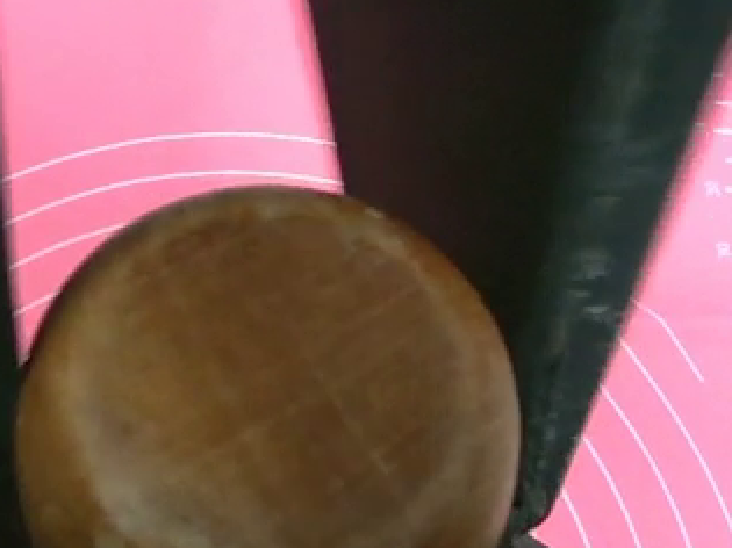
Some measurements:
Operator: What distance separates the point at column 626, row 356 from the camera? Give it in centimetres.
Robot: approx. 26.5cm
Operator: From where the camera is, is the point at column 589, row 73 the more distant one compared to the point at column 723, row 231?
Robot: no
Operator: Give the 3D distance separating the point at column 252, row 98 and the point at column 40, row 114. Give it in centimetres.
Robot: approx. 5.8cm
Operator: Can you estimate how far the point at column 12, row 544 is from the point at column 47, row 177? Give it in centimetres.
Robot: approx. 22.0cm
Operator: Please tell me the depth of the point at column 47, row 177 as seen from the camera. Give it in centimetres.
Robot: approx. 26.4cm
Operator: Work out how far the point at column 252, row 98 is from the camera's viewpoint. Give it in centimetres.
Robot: approx. 28.3cm
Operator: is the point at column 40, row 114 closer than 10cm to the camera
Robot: no
